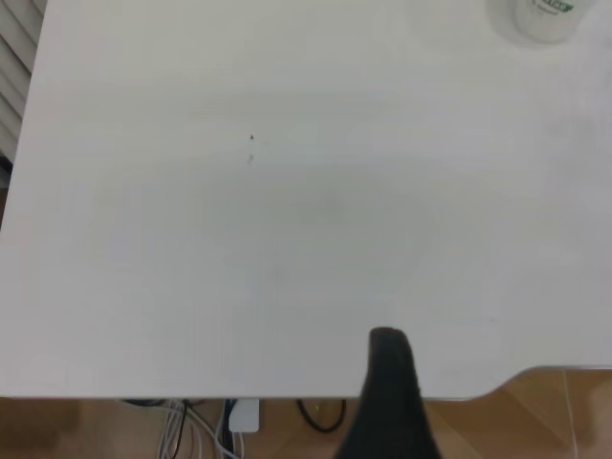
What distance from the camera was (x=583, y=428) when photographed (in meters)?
1.201

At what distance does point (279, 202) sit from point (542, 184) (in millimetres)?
233

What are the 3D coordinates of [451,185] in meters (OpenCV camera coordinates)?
(0.124, -0.046, 0.524)

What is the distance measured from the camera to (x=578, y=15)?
53.9 centimetres

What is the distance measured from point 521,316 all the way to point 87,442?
3.549 ft

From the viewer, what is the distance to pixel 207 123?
21.89 inches

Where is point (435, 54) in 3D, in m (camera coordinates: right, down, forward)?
(0.120, -0.179, 0.576)

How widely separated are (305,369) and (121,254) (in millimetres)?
188

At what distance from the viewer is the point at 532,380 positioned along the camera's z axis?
4.076 feet

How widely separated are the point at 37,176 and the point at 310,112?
0.258m

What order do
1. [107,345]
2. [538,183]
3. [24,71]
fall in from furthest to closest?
[24,71], [538,183], [107,345]

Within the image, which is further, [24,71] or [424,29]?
[24,71]

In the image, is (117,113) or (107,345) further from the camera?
(117,113)

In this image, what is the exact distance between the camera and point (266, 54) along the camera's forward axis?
0.582 meters

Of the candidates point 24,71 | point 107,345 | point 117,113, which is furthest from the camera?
point 24,71

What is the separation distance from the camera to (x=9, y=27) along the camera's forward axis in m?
0.745

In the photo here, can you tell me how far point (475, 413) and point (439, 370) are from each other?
0.831 meters

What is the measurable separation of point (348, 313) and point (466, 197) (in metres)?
0.149

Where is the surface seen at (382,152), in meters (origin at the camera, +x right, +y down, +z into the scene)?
(0.065, -0.077, 0.539)

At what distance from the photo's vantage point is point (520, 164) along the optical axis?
529 millimetres

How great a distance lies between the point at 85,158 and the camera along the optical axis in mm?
547

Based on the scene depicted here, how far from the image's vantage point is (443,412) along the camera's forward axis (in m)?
1.222

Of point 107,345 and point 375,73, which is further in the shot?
point 375,73
